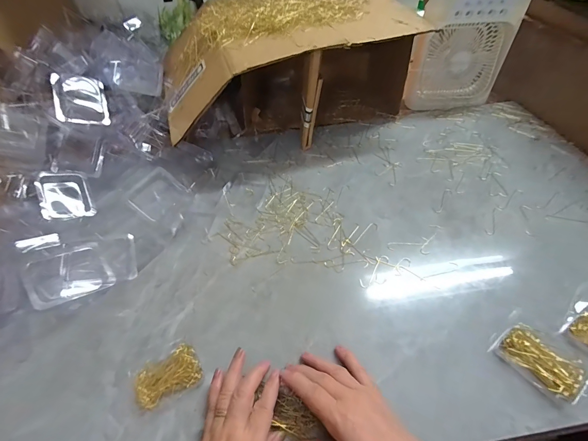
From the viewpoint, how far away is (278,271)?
434mm

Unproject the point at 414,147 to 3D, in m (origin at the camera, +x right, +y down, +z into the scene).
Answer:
(0.252, -0.152, 0.615)

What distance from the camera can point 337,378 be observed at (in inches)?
12.13

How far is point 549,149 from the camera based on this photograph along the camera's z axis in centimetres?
58.9

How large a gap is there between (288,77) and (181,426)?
0.798 meters

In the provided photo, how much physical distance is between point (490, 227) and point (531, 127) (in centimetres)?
35.5

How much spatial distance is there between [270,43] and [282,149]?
0.658ft

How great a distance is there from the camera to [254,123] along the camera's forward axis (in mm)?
718

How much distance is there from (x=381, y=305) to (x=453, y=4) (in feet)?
1.979

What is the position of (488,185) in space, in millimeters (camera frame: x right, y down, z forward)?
(349, -62, 528)

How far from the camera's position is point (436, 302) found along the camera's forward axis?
1.270 ft

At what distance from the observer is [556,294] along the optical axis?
0.385m

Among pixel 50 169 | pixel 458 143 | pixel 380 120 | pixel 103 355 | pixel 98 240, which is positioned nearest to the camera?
pixel 103 355

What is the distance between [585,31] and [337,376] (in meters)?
0.756

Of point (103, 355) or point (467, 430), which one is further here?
point (103, 355)

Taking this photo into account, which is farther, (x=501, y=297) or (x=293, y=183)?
(x=293, y=183)

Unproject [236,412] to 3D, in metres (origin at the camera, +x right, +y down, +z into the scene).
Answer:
(-0.056, 0.186, 0.285)

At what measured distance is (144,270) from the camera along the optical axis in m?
0.452

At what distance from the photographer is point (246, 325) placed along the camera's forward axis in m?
0.389

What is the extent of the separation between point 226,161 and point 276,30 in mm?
260

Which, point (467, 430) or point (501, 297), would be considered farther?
point (501, 297)

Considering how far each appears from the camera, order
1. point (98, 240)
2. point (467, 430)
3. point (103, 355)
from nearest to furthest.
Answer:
point (467, 430)
point (103, 355)
point (98, 240)

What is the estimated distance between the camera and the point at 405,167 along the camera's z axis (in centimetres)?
57.6
